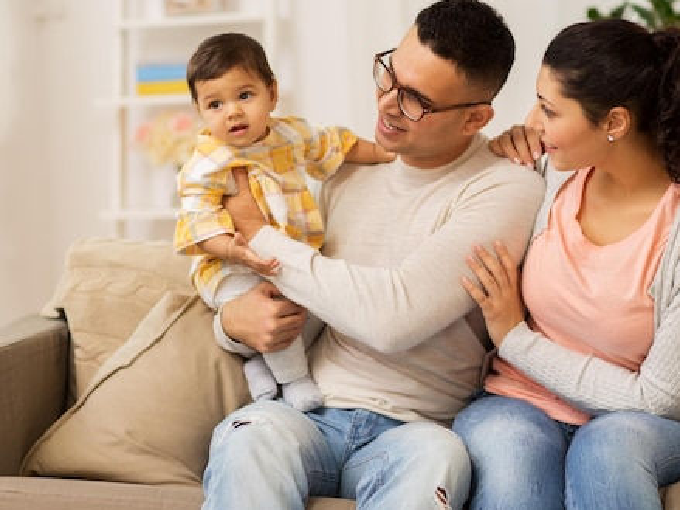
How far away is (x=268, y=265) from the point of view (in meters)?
1.88

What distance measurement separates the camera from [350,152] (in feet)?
7.03

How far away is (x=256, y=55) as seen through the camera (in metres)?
1.99

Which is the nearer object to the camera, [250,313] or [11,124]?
[250,313]

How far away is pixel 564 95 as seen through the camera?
1745mm

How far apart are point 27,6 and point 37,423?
261cm

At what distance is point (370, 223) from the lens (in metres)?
2.00

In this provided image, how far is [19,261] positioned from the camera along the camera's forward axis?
4.28 metres

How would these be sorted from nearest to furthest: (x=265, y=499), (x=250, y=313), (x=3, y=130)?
(x=265, y=499), (x=250, y=313), (x=3, y=130)

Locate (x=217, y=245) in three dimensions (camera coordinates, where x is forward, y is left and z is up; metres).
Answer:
(1.95, 0.21, 0.02)

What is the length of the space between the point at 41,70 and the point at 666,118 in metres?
3.23

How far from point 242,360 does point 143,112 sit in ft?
7.89

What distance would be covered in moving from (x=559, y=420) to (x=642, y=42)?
2.05 feet

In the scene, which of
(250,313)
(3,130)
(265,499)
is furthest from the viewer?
(3,130)

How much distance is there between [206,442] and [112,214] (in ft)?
7.35

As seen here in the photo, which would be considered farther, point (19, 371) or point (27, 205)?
point (27, 205)

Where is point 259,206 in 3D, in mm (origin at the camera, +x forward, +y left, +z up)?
(2001, 145, 87)

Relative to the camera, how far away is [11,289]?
4.23 meters

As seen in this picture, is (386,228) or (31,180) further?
(31,180)

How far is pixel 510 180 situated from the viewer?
1.92 meters

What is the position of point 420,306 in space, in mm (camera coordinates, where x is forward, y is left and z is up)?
(1793, -130, -83)

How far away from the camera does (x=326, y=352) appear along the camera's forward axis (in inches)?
78.9

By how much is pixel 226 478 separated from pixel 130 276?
79cm
